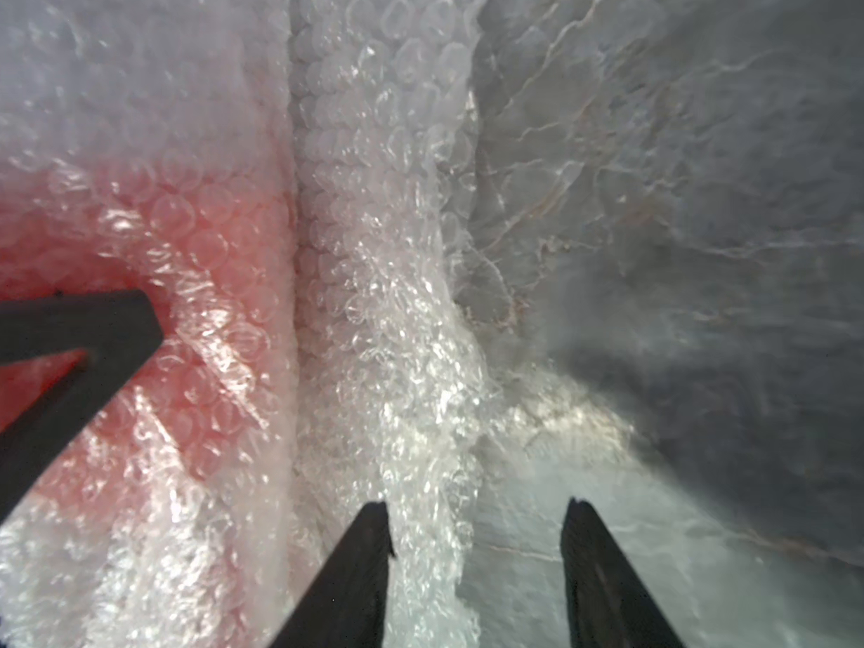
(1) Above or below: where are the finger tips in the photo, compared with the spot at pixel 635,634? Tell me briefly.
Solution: The finger tips appear above the spot at pixel 635,634 in the photo.
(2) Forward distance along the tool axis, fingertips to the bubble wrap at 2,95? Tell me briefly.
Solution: That'd be 2.1cm.
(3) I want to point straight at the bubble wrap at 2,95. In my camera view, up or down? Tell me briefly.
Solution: Nudge it up.
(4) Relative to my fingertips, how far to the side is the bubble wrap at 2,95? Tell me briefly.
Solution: I'd say 8.1cm to the left.
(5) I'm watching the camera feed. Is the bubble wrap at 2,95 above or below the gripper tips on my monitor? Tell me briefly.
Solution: In the image, the bubble wrap at 2,95 is above the gripper tips.
